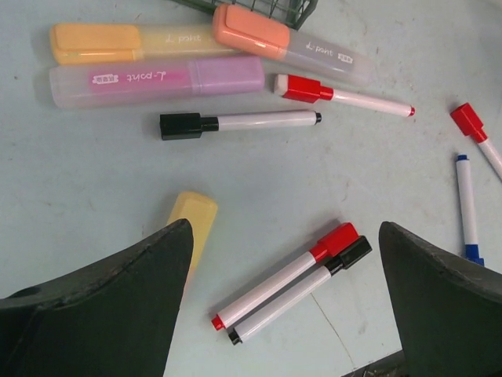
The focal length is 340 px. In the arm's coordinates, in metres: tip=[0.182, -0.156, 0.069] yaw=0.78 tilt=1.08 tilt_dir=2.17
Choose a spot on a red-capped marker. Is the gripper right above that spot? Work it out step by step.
Red-capped marker: at (464, 115)
Going straight down, the gripper lands at: (250, 235)
Offset right in the image ≈ 0.173 m
Offset up in the image ≈ 0.098 m
Image right, in the arm's axes = (cos(yaw), sin(yaw)) = (cos(0.78), sin(0.78)) = (0.711, 0.703)
Image up, in the arm's axes = (-sin(yaw), cos(yaw)) = (-0.703, 0.711)
Move = offset right × image right + offset up × image up = 0.173 × (0.711, 0.703) + 0.098 × (-0.703, 0.711) = (0.054, 0.191) m
Goal = tip + move = (0.182, -0.156) + (0.054, 0.191) = (0.236, 0.035) m
Length of the move = √(0.054² + 0.191²) = 0.198 m
Lined up (within 0.02 m)? 0.198 ≥ 0.02, so no
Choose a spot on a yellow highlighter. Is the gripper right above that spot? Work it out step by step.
Yellow highlighter: at (85, 43)
Going straight down, the gripper lands at: (250, 235)
Offset right in the image ≈ -0.097 m
Offset up in the image ≈ 0.101 m
Image right, in the arm's axes = (cos(yaw), sin(yaw)) = (cos(0.78), sin(0.78)) = (0.711, 0.703)
Image up, in the arm's axes = (-sin(yaw), cos(yaw)) = (-0.703, 0.711)
Move = offset right × image right + offset up × image up = -0.097 × (0.711, 0.703) + 0.101 × (-0.703, 0.711) = (-0.140, 0.004) m
Goal = tip + move = (0.182, -0.156) + (-0.140, 0.004) = (0.042, -0.152) m
Length of the move = √((-0.140)² + 0.004²) = 0.140 m
Lined up (within 0.02 m)? 0.140 ≥ 0.02, so no
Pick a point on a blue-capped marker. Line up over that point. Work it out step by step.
Blue-capped marker: at (469, 219)
Going straight down, the gripper lands at: (250, 235)
Offset right in the image ≈ 0.172 m
Offset up in the image ≈ 0.014 m
Image right, in the arm's axes = (cos(yaw), sin(yaw)) = (cos(0.78), sin(0.78)) = (0.711, 0.703)
Image up, in the arm's axes = (-sin(yaw), cos(yaw)) = (-0.703, 0.711)
Move = offset right × image right + offset up × image up = 0.172 × (0.711, 0.703) + 0.014 × (-0.703, 0.711) = (0.112, 0.131) m
Goal = tip + move = (0.182, -0.156) + (0.112, 0.131) = (0.294, -0.025) m
Length of the move = √(0.112² + 0.131²) = 0.172 m
Lined up to begin with (within 0.02 m)? 0.172 ≥ 0.02, so no
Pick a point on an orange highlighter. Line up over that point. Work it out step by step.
Orange highlighter: at (252, 33)
Going straight down, the gripper lands at: (250, 235)
Offset right in the image ≈ -0.008 m
Offset up in the image ≈ 0.117 m
Image right, in the arm's axes = (cos(yaw), sin(yaw)) = (cos(0.78), sin(0.78)) = (0.711, 0.703)
Image up, in the arm's axes = (-sin(yaw), cos(yaw)) = (-0.703, 0.711)
Move = offset right × image right + offset up × image up = -0.008 × (0.711, 0.703) + 0.117 × (-0.703, 0.711) = (-0.088, 0.078) m
Goal = tip + move = (0.182, -0.156) + (-0.088, 0.078) = (0.094, -0.078) m
Length of the move = √((-0.088)² + 0.078²) = 0.118 m
Lined up to begin with (within 0.02 m)? 0.118 ≥ 0.02, so no
